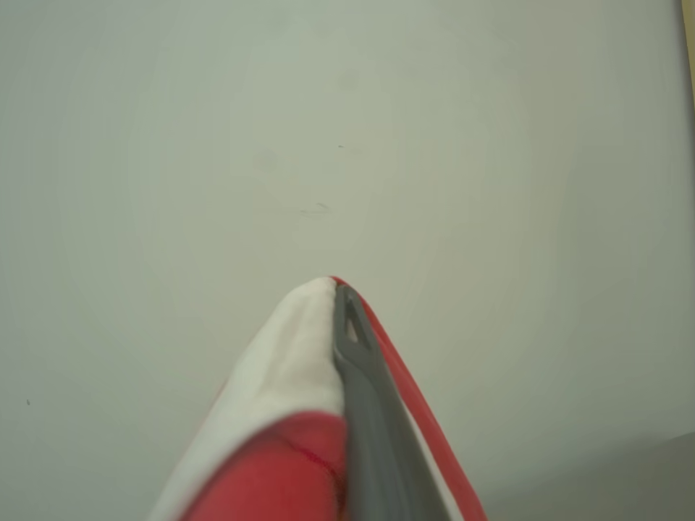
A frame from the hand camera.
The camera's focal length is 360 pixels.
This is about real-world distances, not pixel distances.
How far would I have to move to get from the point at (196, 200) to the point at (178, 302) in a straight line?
15.0 centimetres
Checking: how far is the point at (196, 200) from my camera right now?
51.6 centimetres
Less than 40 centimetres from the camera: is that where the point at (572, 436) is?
no
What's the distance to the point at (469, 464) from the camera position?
60.8 centimetres
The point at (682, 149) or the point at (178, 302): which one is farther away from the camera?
the point at (682, 149)
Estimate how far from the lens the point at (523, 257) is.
66.0 centimetres
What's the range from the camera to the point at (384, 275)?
58.8 centimetres
